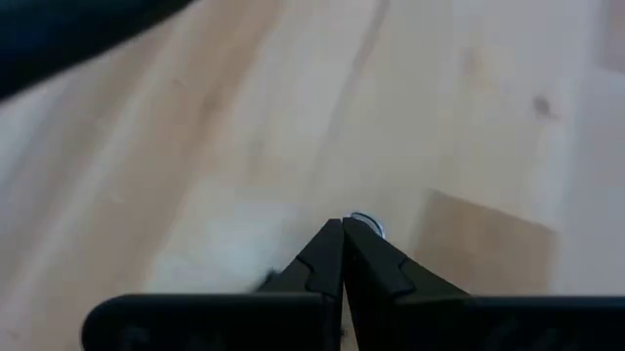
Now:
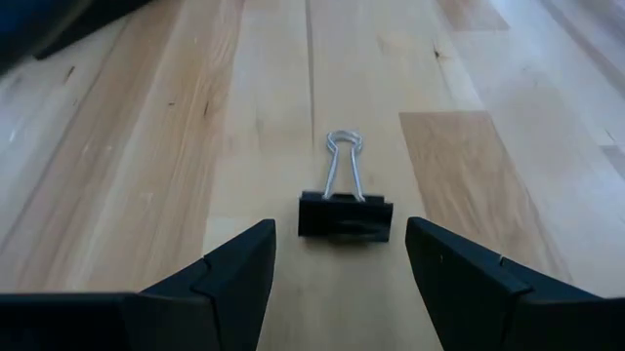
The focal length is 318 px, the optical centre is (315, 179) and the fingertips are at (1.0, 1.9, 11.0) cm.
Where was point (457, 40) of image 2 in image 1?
[591, 86]
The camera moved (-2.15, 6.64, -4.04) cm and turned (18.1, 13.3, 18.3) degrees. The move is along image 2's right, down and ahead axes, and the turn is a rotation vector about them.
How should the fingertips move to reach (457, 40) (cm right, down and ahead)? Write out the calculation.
Match in image 1: (591, 86)
Lens distortion: small
With the camera's turn undone = (591, 86) rotated by (-18.1, -13.3, -18.3) degrees = (451, 138)
Shift in y = 138 - 40 = 98 px
Pixels from centre = 138 - 179 = -41 px
Depth = (focal length * move down - pixels from centre * move ahead) / shift = (318 * 6.64 - (-41) * (-4.04)) / 98 = (2111.52 - 165.64) / 98 = 1945.88 / 98 = 19.9 cm
Right of the camera ≈ 9.0 cm
Down from the camera ≈ -8.8 cm
From the fingertips = (right, down, depth) - fingertips = (9.0, -8.8, 19.9) - (1.0, 1.9, 11.0) = (8.0, -10.7, 8.9) cm
Between the fingers? no
